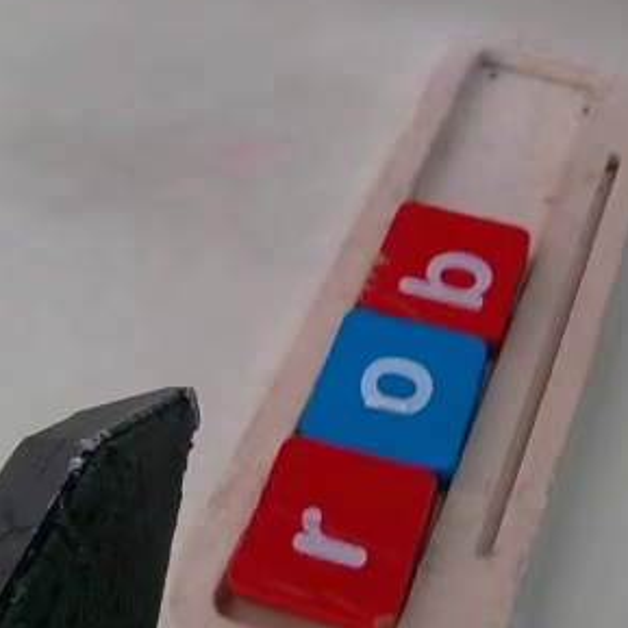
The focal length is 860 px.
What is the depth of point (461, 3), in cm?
24.5
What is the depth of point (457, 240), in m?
0.188
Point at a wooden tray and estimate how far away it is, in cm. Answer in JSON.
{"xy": [522, 140], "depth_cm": 21.5}
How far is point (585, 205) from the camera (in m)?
0.199
